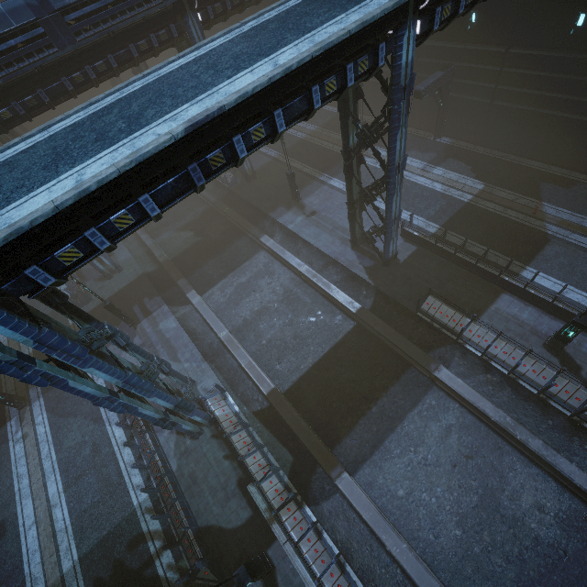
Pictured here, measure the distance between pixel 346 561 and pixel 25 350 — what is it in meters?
23.5

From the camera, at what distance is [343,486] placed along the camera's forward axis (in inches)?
485

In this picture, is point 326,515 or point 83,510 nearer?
point 326,515

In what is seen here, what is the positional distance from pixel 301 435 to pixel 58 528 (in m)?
12.0

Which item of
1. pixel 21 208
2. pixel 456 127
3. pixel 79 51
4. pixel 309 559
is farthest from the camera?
pixel 456 127

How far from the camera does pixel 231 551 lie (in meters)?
11.6

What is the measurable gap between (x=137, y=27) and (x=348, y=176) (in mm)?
14025

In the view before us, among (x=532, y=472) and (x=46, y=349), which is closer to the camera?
(x=46, y=349)

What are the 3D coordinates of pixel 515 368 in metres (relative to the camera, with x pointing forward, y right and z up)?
(12.27, 9.30, -3.13)

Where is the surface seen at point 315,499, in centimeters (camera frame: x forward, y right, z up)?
(1245, 95, -874)

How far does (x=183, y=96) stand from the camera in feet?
22.7

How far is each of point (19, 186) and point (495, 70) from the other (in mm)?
24909

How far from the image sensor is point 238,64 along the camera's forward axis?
7359mm

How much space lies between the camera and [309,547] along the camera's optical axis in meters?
10.7

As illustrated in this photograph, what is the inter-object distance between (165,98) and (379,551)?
16684 millimetres

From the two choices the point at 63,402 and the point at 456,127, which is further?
the point at 456,127

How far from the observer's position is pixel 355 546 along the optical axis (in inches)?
450

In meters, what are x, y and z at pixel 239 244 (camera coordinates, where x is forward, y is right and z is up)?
(23.36, -4.27, 3.91)

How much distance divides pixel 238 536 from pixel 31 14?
24.5 meters

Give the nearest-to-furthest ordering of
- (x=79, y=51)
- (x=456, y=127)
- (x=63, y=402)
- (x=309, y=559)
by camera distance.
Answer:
(x=309, y=559) → (x=79, y=51) → (x=63, y=402) → (x=456, y=127)

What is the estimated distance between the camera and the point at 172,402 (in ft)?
37.8

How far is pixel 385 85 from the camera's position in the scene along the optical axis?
10258 millimetres

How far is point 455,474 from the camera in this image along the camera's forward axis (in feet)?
40.4
